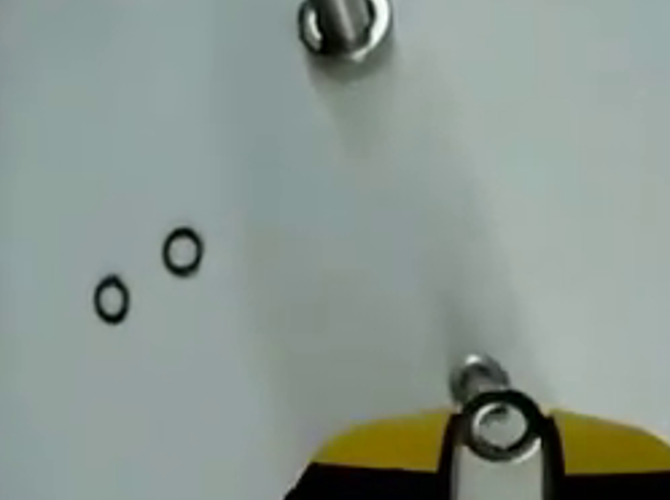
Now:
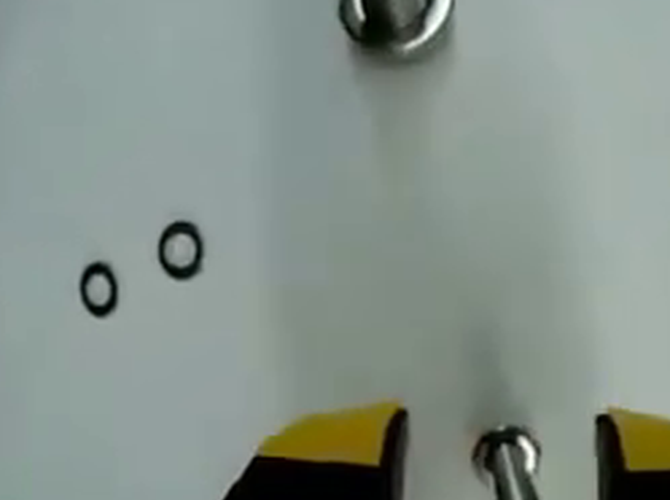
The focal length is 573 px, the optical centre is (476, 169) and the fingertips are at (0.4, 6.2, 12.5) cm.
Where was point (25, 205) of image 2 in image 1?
[35, 232]
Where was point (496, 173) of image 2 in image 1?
[444, 155]
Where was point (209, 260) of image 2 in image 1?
[207, 258]
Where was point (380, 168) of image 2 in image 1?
[345, 161]
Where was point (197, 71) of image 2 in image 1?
[179, 96]
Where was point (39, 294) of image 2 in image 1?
[56, 309]
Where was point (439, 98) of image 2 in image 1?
[390, 99]
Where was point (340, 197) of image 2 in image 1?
[313, 190]
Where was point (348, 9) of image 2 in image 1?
[305, 29]
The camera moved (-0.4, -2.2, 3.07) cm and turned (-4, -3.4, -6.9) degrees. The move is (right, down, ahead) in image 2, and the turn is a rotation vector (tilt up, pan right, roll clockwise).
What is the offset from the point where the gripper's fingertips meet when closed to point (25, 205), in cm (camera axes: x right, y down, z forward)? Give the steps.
Same point in image 1: (35, 232)
Lens distortion: too large to triangulate
Depth by eye ≈ 17.2 cm
Right of the camera ≈ -17.6 cm
Down from the camera ≈ 1.4 cm
From the fingertips = (right, down, depth) − fingertips = (-17.6, 1.4, 17.2) − (0.4, 6.2, 12.5) = (-18.0, -4.8, 4.7) cm
Is that point where the fingertips would close? no
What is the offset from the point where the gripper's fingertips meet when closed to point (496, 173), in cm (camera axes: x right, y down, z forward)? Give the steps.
Same point in image 1: (444, 155)
Lens distortion: small
With the camera's turn undone = (444, 155) rotated by (4, 3.4, 6.9) degrees = (482, 113)
Parallax in y = 113 − 173 = -60 px
Pixels from centre = 113 − 169 = -56 px
Depth = (focal length × move down − pixels from centre × move ahead) ÷ parallax = (573 × (-2.2) − (-56) × 3.07) ÷ (-60) = (-1260.6 − (-171.92)) ÷ (-60) = -1088.68 ÷ (-60) = 18.1 cm
Right of the camera = (x − centre x) × depth ÷ focal length = (496 − 476) × 18.1 ÷ 573 = 0.6 cm
Down from the camera = (y − centre y) × depth ÷ focal length = (173 − 169) × 18.1 ÷ 573 = 0.1 cm
From the fingertips = (right, down, depth) − fingertips = (0.6, 0.1, 18.1) − (0.4, 6.2, 12.5) = (0.2, -6.1, 5.6) cm
Is that point where the fingertips would close? no
